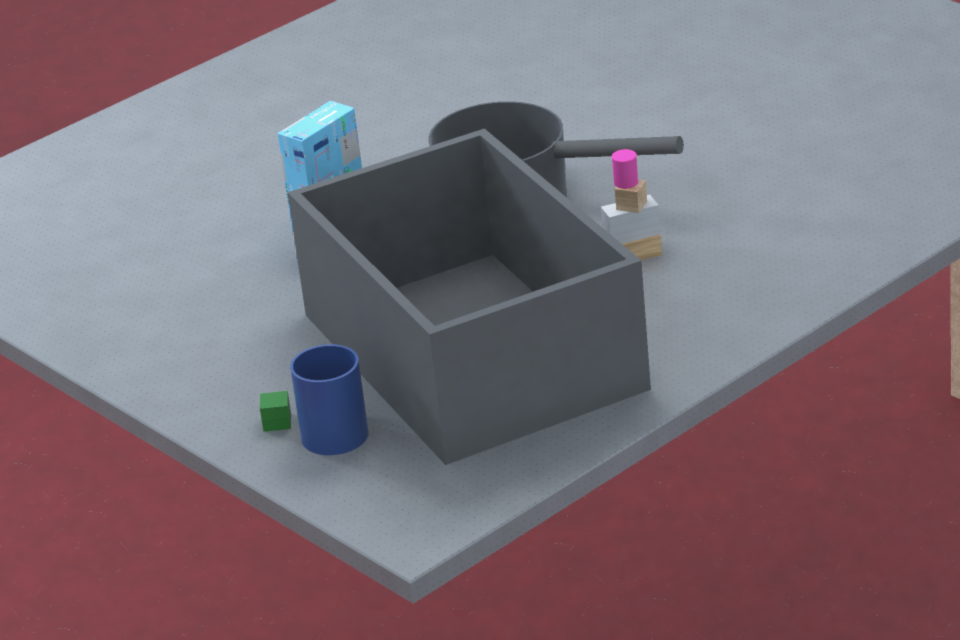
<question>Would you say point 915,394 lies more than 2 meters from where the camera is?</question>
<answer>Yep.</answer>
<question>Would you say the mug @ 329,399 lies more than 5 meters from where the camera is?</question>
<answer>Nope.</answer>
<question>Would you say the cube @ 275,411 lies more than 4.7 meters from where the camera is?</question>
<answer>Nope.</answer>
